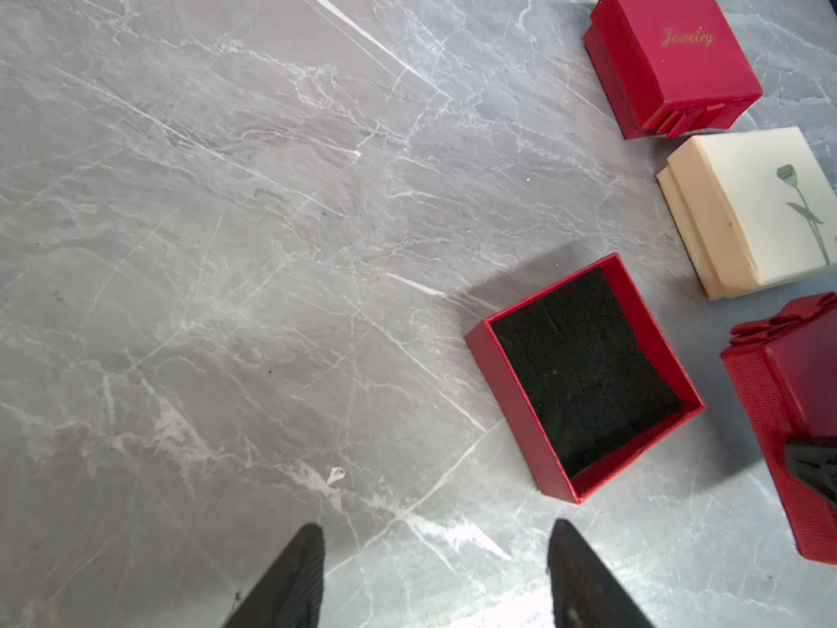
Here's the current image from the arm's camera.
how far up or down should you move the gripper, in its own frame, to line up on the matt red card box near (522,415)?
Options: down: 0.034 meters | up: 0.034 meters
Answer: down: 0.034 meters
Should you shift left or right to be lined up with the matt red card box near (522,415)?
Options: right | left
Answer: right
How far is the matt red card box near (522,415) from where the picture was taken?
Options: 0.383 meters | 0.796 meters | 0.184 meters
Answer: 0.184 meters
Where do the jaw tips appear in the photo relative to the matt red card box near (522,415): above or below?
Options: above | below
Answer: below
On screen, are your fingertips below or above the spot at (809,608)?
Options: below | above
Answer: above
